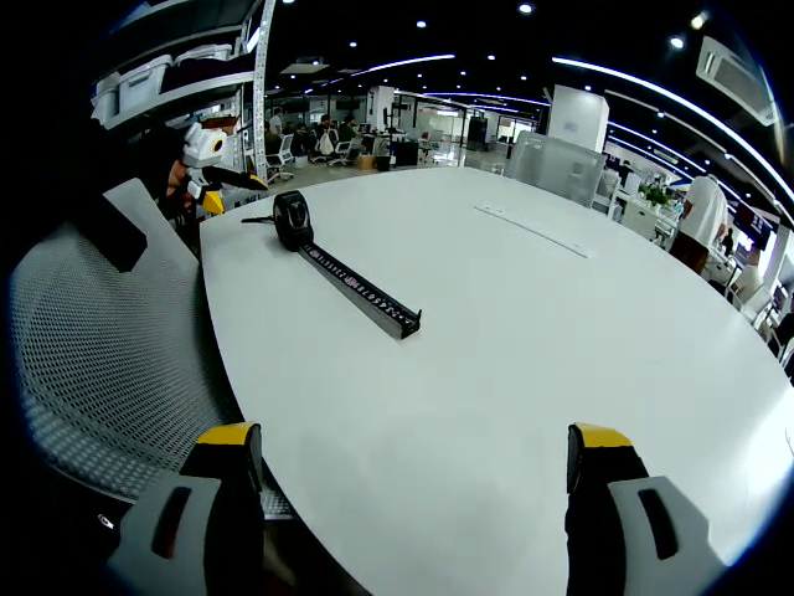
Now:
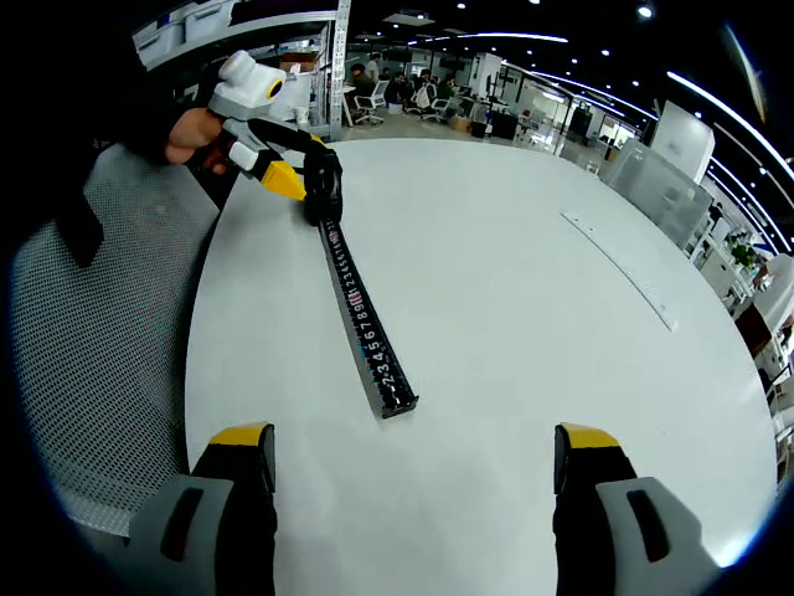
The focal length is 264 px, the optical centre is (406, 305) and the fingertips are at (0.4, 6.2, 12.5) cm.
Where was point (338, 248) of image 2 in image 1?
[322, 260]
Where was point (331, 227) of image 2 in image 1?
[309, 248]
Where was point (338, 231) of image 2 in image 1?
[316, 249]
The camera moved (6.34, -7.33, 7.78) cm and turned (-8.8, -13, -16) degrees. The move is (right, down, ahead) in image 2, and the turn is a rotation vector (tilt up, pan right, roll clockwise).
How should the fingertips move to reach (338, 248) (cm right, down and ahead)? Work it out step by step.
Same point in image 1: (322, 260)
Lens distortion: small
Corrected for the turn = (322, 260) rotated by (8.8, 13, 16) degrees = (403, 206)
Disparity in x = 403 - 338 = 65 px
Pixels from centre = 403 - 406 = -3 px
Depth = (focal length · move right - pixels from centre · move ahead) / disparity = (264 · 6.34 - (-3) · 7.78) / 65 = (1673.76 - (-23.34)) / 65 = 1697.1 / 65 = 26.1 cm
Right of the camera ≈ -7.0 cm
Down from the camera ≈ -5.8 cm
From the fingertips = (right, down, depth) - fingertips = (-7.0, -5.8, 26.1) - (0.4, 6.2, 12.5) = (-7.4, -12.0, 13.6) cm
Between the fingers? no
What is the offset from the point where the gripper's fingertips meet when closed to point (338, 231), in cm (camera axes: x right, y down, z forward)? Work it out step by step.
Same point in image 1: (316, 249)
Lens distortion: small
Corrected for the turn = (316, 249) rotated by (8.8, 13, 16) degrees = (400, 194)
Disparity in x = 400 - 338 = 62 px
Pixels from centre = 400 - 406 = -6 px
Depth = (focal length · move right - pixels from centre · move ahead) / disparity = (264 · 6.34 - (-6) · 7.78) / 62 = (1673.76 - (-46.68)) / 62 = 1720.44 / 62 = 27.7 cm
Right of the camera ≈ -7.6 cm
Down from the camera ≈ -8.1 cm
From the fingertips = (right, down, depth) - fingertips = (-7.6, -8.1, 27.7) - (0.4, 6.2, 12.5) = (-8.0, -14.3, 15.2) cm
Between the fingers? no
